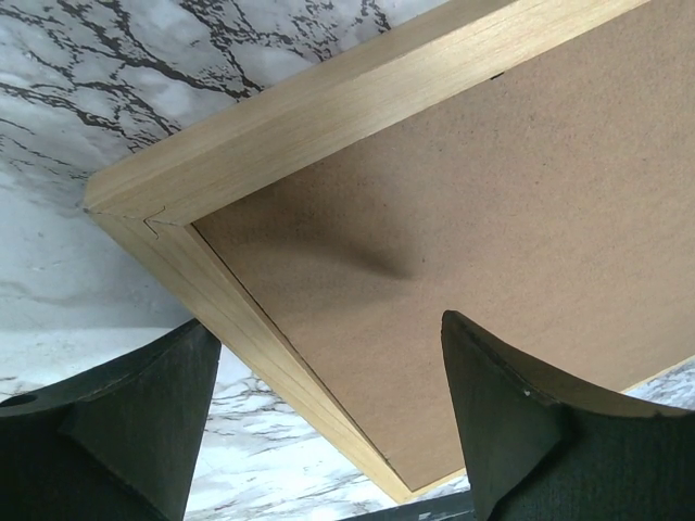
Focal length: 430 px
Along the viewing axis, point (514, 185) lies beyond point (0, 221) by 4.0 cm.
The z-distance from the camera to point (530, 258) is 17.5 cm.
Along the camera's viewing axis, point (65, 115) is 9.4 cm out.
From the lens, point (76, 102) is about 9.2 cm away.
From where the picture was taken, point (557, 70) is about 12.0 cm away.
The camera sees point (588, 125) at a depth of 13.8 cm.
